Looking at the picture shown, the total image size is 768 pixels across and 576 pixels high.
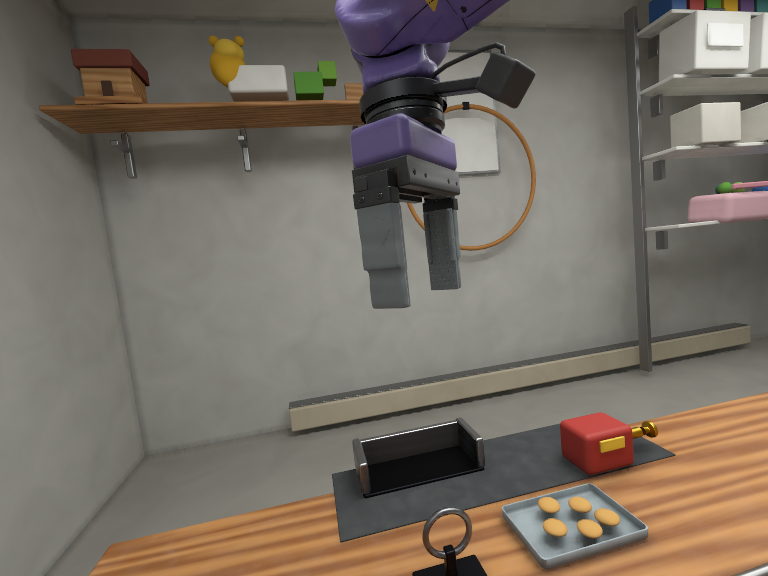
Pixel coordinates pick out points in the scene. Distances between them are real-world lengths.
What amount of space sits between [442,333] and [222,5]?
2.81m

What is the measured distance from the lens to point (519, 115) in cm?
307.1

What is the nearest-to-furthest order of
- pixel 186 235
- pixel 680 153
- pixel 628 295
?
pixel 186 235
pixel 680 153
pixel 628 295

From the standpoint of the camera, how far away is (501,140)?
3052 mm

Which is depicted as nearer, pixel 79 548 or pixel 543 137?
pixel 79 548

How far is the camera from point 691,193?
3.49 metres

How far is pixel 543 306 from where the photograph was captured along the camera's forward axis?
3.23 m

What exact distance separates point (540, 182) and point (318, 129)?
190.3cm

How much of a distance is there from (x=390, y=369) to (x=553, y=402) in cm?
127.4

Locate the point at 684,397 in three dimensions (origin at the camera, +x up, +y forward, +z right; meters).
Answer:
(-0.795, 2.657, 2.180)

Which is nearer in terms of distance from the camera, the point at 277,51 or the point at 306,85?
the point at 306,85

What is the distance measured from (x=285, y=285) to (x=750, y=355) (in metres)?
4.16

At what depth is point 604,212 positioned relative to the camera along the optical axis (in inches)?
130.00

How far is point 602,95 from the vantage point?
322.1cm

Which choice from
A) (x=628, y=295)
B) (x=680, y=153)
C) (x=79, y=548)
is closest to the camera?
(x=79, y=548)

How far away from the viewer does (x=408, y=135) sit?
0.25m

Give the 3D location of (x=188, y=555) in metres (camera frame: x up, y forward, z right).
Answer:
(-0.493, 0.675, -0.360)

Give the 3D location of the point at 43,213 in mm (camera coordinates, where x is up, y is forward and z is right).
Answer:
(389, 1910, -1776)

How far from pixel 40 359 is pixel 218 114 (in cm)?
158.1

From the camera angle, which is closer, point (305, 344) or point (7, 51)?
point (7, 51)

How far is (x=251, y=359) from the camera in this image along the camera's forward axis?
275.0cm

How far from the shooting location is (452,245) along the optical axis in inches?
13.23

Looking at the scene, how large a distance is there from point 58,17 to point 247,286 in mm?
1984
